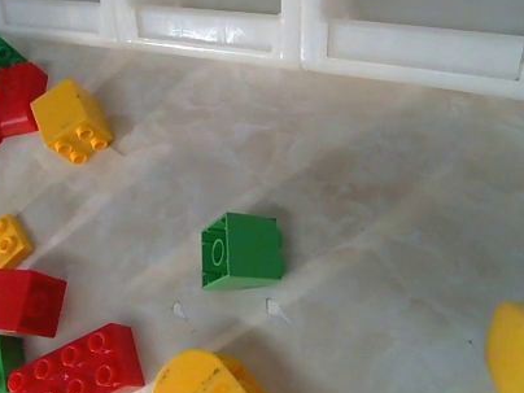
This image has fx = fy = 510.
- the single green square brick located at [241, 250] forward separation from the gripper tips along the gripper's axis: 12.7 centimetres
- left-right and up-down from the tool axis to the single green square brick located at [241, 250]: 0.3 centimetres right and 8.3 centimetres down
